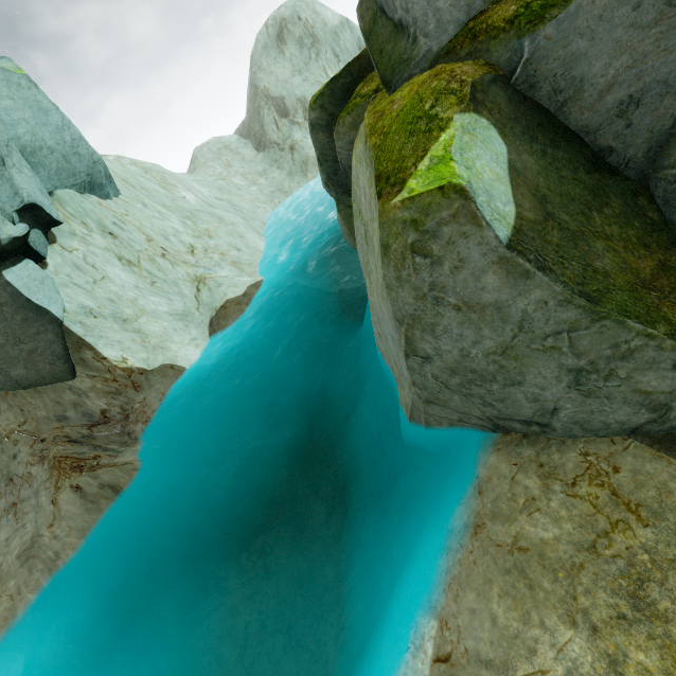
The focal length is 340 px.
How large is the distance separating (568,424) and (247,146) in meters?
39.8

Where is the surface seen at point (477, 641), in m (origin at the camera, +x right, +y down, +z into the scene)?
(1.98, 4.31, 4.81)

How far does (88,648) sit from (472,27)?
1790cm

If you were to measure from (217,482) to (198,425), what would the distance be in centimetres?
260

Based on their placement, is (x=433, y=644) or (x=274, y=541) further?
(x=274, y=541)

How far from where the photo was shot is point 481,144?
4516 millimetres

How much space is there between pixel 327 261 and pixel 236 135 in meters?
21.3

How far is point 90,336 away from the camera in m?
15.2

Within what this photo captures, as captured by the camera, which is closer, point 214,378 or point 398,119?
point 398,119

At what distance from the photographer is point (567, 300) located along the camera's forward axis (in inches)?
182

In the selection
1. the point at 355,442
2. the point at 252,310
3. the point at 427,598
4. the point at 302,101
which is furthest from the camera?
the point at 302,101

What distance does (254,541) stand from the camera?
43.6ft

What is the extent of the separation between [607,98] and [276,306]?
1625cm

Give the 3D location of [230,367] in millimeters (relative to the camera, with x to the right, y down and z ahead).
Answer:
(-5282, 1434, 16656)

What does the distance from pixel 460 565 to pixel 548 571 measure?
4.33 feet

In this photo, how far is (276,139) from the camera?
34567 millimetres

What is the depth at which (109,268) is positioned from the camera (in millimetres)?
16798

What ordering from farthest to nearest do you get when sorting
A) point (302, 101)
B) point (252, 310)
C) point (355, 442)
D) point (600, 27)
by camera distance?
point (302, 101) > point (252, 310) > point (355, 442) > point (600, 27)

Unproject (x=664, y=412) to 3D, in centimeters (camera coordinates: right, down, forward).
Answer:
(493, 113, 511)

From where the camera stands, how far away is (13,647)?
9.84m

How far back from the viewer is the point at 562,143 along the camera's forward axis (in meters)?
4.96

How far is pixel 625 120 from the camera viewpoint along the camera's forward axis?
477 cm
